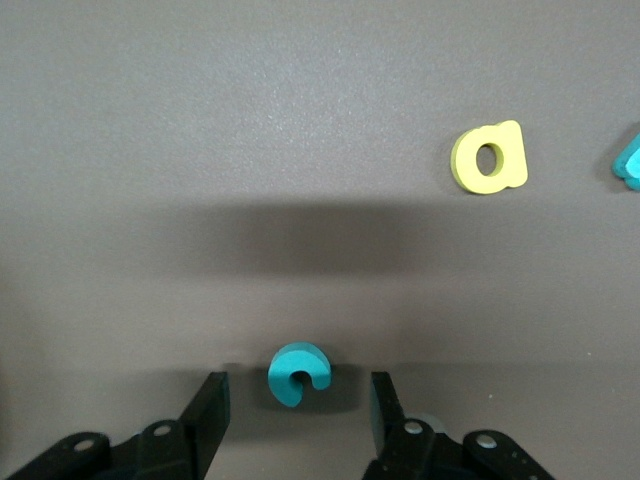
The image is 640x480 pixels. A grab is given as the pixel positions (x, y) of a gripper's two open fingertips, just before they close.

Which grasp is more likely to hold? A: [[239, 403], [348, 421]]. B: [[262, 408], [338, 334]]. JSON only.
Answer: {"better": "B", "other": "slips"}

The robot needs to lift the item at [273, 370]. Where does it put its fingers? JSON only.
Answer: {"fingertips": [[245, 360], [357, 376]]}

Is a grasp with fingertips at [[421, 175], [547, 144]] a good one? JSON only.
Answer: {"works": true}

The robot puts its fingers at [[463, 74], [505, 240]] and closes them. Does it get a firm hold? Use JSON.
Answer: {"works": true}

